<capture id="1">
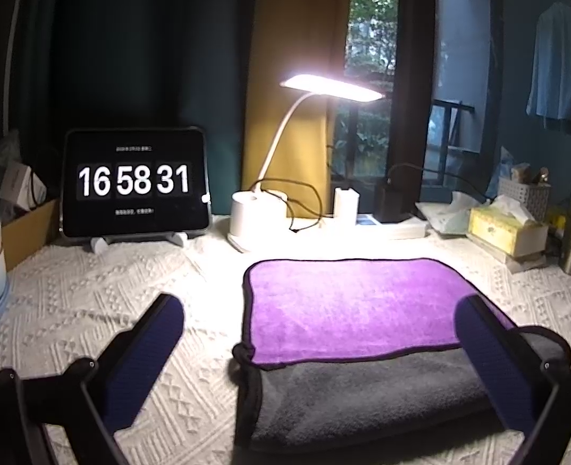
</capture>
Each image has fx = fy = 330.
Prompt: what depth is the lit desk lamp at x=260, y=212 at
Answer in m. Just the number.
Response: 0.500

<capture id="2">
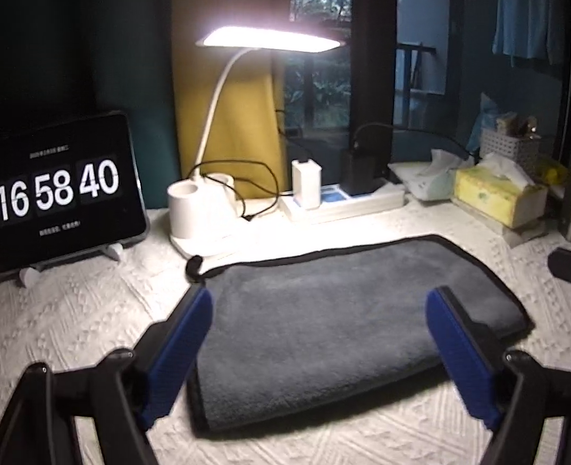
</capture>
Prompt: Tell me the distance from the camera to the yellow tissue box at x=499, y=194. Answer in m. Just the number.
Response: 0.367

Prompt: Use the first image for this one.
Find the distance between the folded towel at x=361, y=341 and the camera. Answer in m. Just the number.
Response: 0.294

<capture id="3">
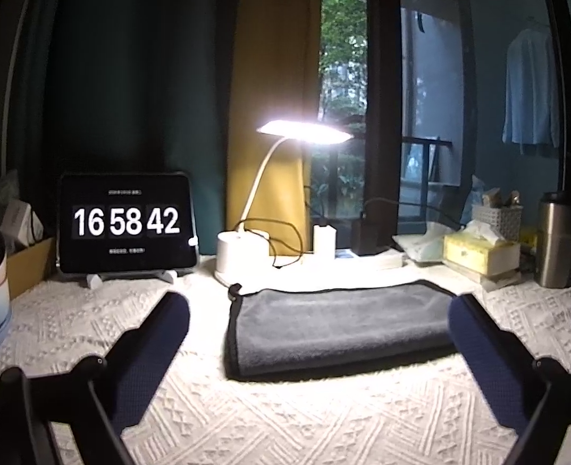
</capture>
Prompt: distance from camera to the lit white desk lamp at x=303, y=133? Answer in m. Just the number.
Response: 0.427

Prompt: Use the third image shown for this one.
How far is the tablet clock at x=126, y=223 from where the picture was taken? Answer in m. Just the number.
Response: 0.507

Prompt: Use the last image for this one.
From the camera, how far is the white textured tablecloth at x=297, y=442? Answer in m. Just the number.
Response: 0.207

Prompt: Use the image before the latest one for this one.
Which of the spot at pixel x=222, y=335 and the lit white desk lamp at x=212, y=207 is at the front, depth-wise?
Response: spot at pixel x=222, y=335

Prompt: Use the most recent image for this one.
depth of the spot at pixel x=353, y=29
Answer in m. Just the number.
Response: 0.825

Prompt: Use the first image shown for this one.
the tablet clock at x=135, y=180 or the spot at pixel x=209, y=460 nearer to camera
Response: spot at pixel x=209, y=460

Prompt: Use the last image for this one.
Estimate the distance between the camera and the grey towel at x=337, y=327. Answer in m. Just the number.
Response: 0.370

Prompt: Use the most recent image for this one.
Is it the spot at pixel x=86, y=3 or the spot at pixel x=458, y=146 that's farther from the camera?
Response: spot at pixel x=458, y=146

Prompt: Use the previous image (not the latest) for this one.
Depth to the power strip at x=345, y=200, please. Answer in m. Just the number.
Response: 0.467

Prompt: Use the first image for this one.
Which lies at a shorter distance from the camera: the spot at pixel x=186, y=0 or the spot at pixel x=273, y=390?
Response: spot at pixel x=273, y=390

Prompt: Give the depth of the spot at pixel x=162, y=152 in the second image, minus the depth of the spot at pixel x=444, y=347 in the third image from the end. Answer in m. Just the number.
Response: 0.178

